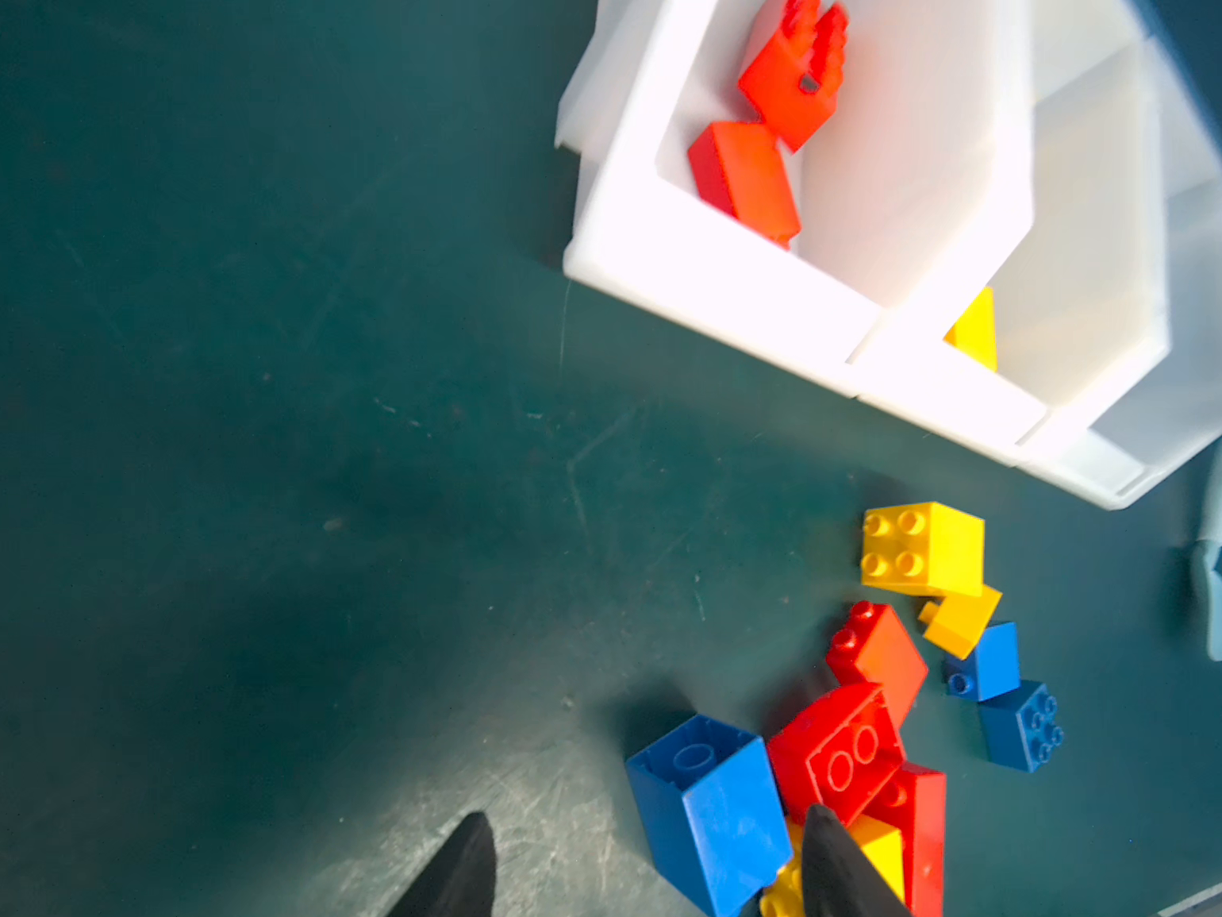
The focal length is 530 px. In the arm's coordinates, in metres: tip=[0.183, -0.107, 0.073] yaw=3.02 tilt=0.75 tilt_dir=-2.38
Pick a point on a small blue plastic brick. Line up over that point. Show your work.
Small blue plastic brick: pixel (700, 779)
Going straight down, the gripper lands at: (521, 726)
Gap right in the image ≈ 0.043 m
Gap up in the image ≈ -0.014 m
Image right, in the arm's axes = (cos(yaw), sin(yaw)) = (cos(3.02), sin(3.02)) = (-0.993, 0.121)
Image up, in the arm's axes = (-sin(yaw), cos(yaw)) = (-0.121, -0.993)
Move = gap right · image right + gap up · image up = 0.043 · (-0.993, 0.121) + (-0.014) · (-0.121, -0.993) = (-0.041, 0.019) m
Goal = tip + move = (0.183, -0.107) + (-0.041, 0.019) = (0.142, -0.088) m
Distance to move = √((-0.041)² + 0.019²) = 0.045 m
Lined up before the move (within 0.02 m)? 0.045 ≥ 0.02, so no
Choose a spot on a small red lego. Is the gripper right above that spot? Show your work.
Small red lego: pixel (838, 752)
Going straight down, the gripper lands at: (521, 726)
Gap right in the image ≈ 0.107 m
Gap up in the image ≈ -0.020 m
Image right, in the arm's axes = (cos(yaw), sin(yaw)) = (cos(3.02), sin(3.02)) = (-0.993, 0.121)
Image up, in the arm's axes = (-sin(yaw), cos(yaw)) = (-0.121, -0.993)
Move = gap right · image right + gap up · image up = 0.107 · (-0.993, 0.121) + (-0.020) · (-0.121, -0.993) = (-0.104, 0.033) m
Goal = tip + move = (0.183, -0.107) + (-0.104, 0.033) = (0.079, -0.074) m
Distance to move = √((-0.104)² + 0.033²) = 0.109 m
Lined up (within 0.02 m)? 0.109 ≥ 0.02, so no
